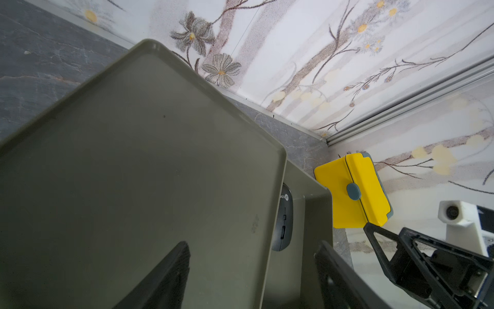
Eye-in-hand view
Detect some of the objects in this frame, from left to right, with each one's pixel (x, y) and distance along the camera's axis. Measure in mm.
1. olive green storage box: [145, 157], 137 mm
2. black computer mouse: [282, 233], 239 mm
3. yellow lunch box: [360, 198], 518 mm

